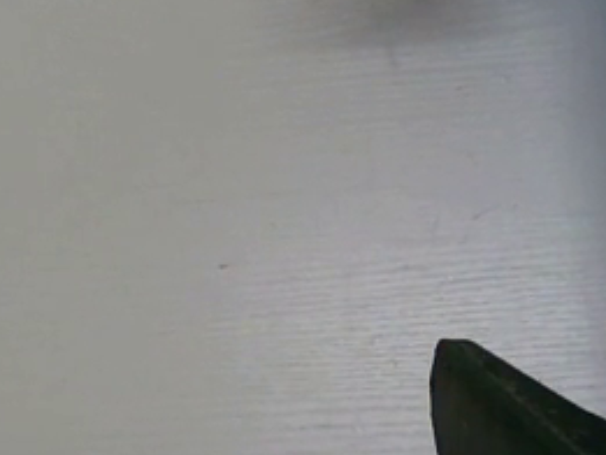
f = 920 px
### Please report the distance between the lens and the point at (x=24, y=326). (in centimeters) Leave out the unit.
35.7

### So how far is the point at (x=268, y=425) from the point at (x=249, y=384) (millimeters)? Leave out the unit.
17

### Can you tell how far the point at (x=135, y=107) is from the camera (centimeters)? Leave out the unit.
39.0

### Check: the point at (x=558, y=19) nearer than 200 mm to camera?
No

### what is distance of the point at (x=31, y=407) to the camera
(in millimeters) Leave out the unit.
343

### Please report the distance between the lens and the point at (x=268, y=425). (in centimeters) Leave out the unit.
32.9

